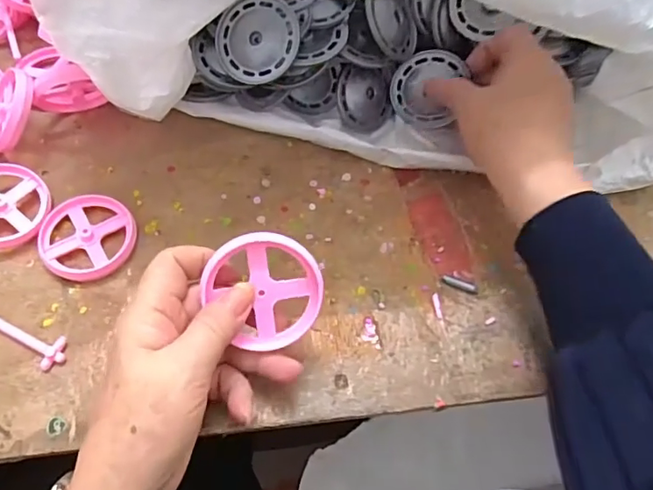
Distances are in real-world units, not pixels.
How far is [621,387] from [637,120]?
0.255 m

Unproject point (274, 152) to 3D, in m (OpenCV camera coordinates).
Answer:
(-0.042, -0.073, 0.405)

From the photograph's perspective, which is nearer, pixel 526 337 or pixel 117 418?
pixel 117 418

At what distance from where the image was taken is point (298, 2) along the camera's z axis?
0.346 m

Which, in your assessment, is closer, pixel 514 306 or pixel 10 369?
pixel 10 369

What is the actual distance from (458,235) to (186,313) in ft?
0.675

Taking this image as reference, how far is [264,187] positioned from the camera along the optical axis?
15.19 inches

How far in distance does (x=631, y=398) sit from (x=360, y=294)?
148 mm

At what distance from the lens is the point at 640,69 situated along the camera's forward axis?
1.348 ft

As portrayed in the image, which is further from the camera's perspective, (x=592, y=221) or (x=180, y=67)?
(x=180, y=67)

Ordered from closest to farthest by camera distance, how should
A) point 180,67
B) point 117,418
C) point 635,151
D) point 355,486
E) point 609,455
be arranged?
point 117,418, point 609,455, point 180,67, point 635,151, point 355,486

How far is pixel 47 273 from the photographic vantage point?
0.325m

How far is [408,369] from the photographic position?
32.6 centimetres

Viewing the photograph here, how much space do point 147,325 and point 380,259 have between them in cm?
17.4

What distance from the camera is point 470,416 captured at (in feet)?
1.567

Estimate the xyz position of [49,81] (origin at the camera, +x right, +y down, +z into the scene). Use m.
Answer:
(-0.208, -0.123, 0.361)

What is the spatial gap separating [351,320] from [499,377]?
0.090 m

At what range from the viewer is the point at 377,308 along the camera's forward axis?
0.345 metres

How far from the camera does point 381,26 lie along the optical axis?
14.70 inches

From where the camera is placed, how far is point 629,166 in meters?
0.396

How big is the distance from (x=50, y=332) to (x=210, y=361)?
129 mm

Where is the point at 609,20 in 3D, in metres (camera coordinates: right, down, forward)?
(0.139, -0.113, 0.287)

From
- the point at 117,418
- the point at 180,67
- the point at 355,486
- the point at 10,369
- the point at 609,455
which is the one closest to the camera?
the point at 117,418
